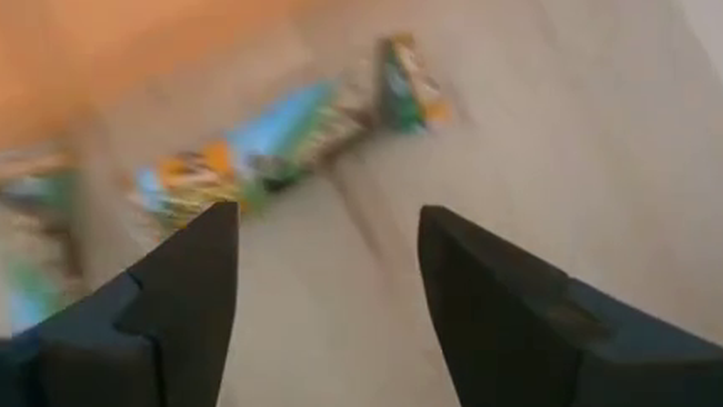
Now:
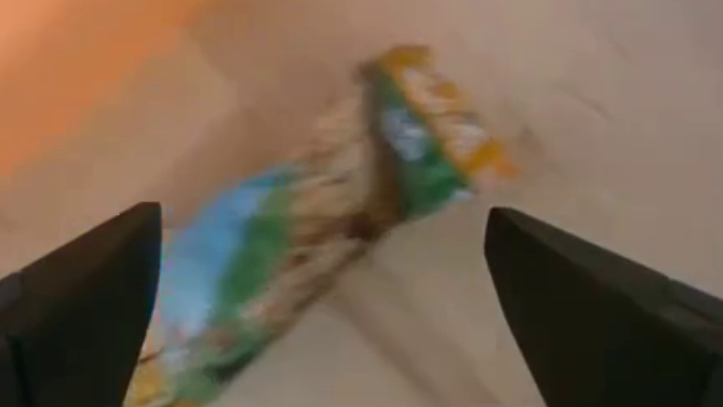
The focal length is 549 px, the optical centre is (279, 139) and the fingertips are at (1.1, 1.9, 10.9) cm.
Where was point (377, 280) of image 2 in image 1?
[360, 168]
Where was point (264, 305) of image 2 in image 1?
[305, 150]
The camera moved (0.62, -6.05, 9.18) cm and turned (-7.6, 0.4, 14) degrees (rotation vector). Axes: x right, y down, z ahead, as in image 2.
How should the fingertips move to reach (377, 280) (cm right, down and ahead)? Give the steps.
In image 1: (360, 168)
Lens distortion: small
Corrected for the turn = (360, 168) rotated by (7.6, -0.4, -14) degrees = (352, 76)
Parallax in y = 76 - 280 = -204 px
Pixels from centre = 76 - 139 = -63 px
Depth = (focal length * move down - pixels from centre * move ahead) / parallax = (549 * (-6.05) - (-63) * 9.18) / (-204) = (-3321.45 - (-578.34)) / (-204) = -2743.11 / (-204) = 13.4 cm
Right of the camera = (x - centre x) * depth / focal length = (377 - 279) * 13.4 / 549 = 2.4 cm
Down from the camera = (y - centre y) * depth / focal length = (280 - 139) * 13.4 / 549 = 3.4 cm
Offset = (right, down, depth) - fingertips = (2.4, 3.4, 13.4) - (1.1, 1.9, 10.9) = (1.3, 1.5, 2.5) cm
Between the fingers? no
